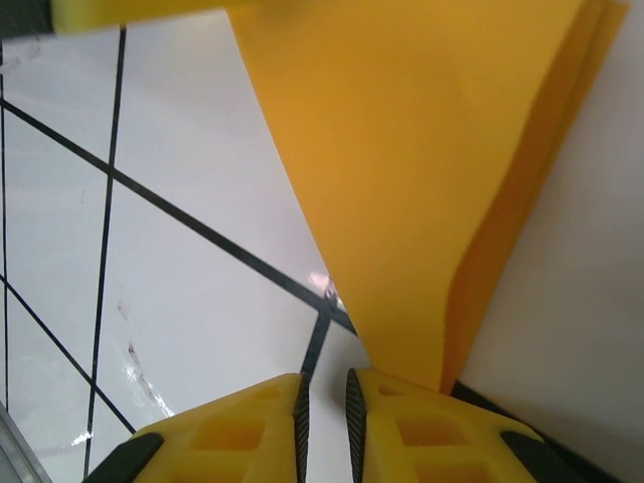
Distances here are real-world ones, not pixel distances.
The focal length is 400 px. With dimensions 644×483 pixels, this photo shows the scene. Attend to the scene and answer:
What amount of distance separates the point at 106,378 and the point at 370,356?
13.5cm

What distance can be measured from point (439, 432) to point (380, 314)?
25mm

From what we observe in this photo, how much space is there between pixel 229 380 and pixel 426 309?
7.0 centimetres

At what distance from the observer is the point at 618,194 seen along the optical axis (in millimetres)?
60

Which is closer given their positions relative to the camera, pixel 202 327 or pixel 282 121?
pixel 282 121

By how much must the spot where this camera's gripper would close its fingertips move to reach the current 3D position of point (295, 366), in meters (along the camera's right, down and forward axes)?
(-0.009, -0.003, 0.012)

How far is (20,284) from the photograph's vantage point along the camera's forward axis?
8.32 inches

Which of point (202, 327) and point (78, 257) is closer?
point (202, 327)

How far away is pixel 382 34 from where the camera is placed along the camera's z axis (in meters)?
0.076

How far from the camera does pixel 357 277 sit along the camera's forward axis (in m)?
0.088

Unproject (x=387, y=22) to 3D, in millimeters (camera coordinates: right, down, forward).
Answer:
(13, -43, 76)

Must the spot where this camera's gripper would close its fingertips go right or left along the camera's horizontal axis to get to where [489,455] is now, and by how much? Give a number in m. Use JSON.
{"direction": "right", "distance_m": 0.022}

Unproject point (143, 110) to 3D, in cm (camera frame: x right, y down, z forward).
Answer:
(-5.7, -4.3, 12.6)

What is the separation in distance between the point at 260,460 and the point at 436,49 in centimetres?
7.4

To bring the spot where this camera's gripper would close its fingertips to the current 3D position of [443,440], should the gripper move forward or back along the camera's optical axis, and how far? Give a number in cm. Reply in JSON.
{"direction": "back", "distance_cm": 2.3}

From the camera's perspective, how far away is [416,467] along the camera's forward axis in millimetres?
55

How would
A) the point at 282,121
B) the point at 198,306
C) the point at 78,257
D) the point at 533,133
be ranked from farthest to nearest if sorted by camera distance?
the point at 78,257, the point at 198,306, the point at 282,121, the point at 533,133

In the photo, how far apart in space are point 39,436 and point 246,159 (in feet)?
0.774

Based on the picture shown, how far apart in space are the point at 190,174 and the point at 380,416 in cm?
8.5

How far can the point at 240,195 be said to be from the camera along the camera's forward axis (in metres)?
0.106

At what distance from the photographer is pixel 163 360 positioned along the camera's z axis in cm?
14.1

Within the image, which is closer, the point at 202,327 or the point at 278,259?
the point at 278,259

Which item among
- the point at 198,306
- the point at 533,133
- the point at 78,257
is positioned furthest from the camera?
the point at 78,257

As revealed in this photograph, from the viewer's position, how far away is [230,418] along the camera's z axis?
0.070 m

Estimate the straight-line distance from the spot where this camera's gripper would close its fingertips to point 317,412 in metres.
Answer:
0.013

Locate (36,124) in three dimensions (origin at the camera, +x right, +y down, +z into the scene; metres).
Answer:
(-0.124, -0.053, 0.171)

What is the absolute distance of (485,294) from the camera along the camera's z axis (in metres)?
0.073
